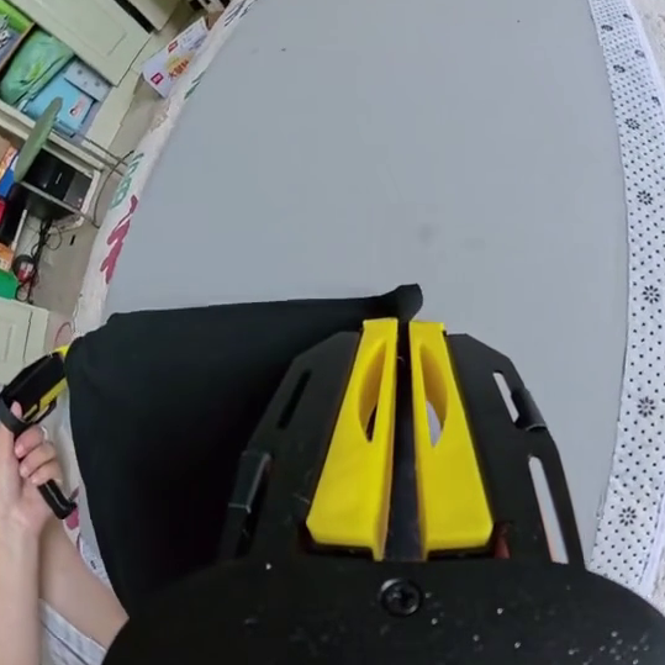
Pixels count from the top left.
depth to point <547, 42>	182 mm
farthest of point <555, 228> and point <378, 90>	Point <378, 90>
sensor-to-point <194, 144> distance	332 mm
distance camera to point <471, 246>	181 mm
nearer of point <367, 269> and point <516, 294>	Point <516, 294>
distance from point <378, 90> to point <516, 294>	196 mm
